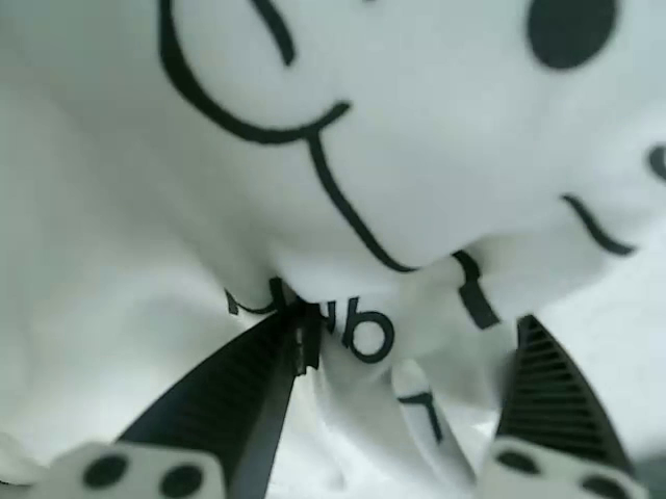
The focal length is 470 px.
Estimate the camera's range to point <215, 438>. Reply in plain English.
About 84mm.
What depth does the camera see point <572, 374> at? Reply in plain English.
Looks like 98mm.
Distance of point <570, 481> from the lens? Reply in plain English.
Approximately 73mm.
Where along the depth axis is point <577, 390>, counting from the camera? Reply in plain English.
Its depth is about 93mm.
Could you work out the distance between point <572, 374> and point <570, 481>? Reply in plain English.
Approximately 30mm.
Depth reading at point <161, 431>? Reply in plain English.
Roughly 84mm.
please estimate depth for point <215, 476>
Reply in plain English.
Maybe 73mm.
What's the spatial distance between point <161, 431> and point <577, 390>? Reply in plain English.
Straight line: 79mm.
